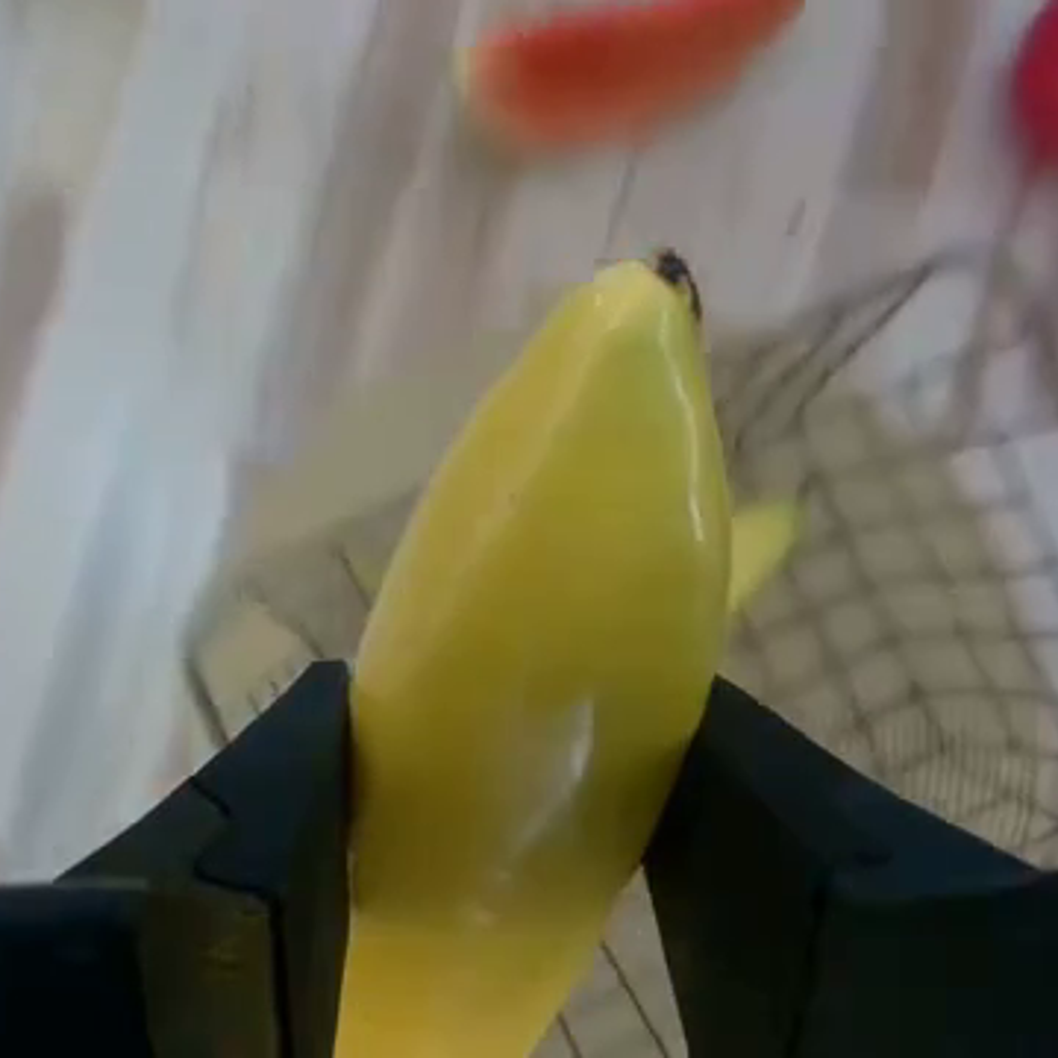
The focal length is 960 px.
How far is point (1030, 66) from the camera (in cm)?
38.8
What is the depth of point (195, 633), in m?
0.402
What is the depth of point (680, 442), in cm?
8.3
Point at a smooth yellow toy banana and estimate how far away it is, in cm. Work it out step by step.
Position in the image: (548, 621)
Edges: (379, 596), (688, 740)
Apparent size = sqrt((688 - 379)**2 + (740 - 596)**2) = 341 px
Physical size ~ 3.1 cm
Distance from the camera = focal length * physical size / apparent size = 960 * 3.1 / 341 = 8.7 cm
